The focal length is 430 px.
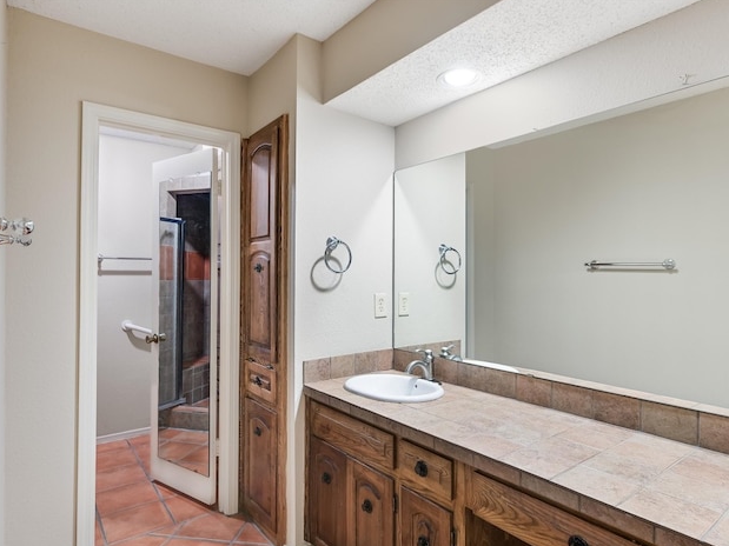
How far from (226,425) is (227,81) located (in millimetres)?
1896

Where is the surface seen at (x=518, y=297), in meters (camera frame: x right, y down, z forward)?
(0.67, 0.11, 1.87)

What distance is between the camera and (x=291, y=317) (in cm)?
199

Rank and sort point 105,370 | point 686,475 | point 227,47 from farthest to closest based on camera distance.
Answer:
1. point 105,370
2. point 227,47
3. point 686,475

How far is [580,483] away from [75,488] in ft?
6.74

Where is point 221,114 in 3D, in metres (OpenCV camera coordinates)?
(-0.78, -0.86, 2.33)

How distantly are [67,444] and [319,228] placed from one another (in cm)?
148

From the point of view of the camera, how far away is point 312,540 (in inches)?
76.4

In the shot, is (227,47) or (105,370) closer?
(227,47)

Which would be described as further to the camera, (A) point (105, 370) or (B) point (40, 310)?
(A) point (105, 370)

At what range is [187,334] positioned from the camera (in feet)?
8.57

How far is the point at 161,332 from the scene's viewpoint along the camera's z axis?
2.60 meters

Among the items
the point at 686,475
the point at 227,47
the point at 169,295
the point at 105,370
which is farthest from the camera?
the point at 105,370

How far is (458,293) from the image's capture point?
214cm

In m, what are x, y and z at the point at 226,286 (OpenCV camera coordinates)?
(-0.76, 0.07, 2.35)

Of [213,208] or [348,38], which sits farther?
[213,208]

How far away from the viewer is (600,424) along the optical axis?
1484mm

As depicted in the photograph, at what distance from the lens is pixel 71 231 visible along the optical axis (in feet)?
6.20

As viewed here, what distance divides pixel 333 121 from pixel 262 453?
1718 mm

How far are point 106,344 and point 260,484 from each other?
1963 mm

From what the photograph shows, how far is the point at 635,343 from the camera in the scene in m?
1.49

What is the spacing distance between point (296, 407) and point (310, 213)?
2.98 ft

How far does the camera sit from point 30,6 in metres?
1.77
